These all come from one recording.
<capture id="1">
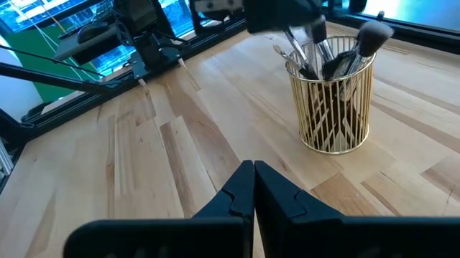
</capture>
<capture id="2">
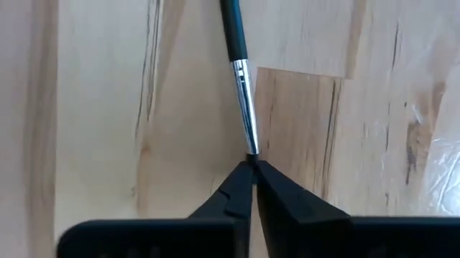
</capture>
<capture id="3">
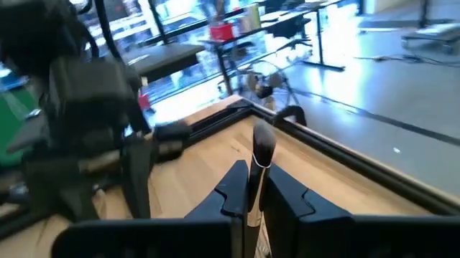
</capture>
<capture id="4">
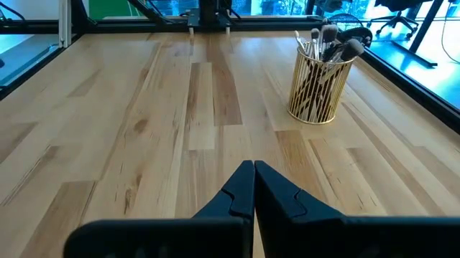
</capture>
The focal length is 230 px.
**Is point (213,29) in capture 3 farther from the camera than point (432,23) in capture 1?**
Yes.

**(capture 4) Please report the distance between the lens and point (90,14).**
0.655 metres.

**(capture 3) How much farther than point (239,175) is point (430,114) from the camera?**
1.668 metres.

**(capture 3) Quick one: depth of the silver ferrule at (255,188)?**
0.087 metres.

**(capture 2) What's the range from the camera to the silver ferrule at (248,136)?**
0.106 metres.

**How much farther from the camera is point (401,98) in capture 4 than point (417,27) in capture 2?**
0.317 metres.

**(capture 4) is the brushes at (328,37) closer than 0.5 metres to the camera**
Yes.

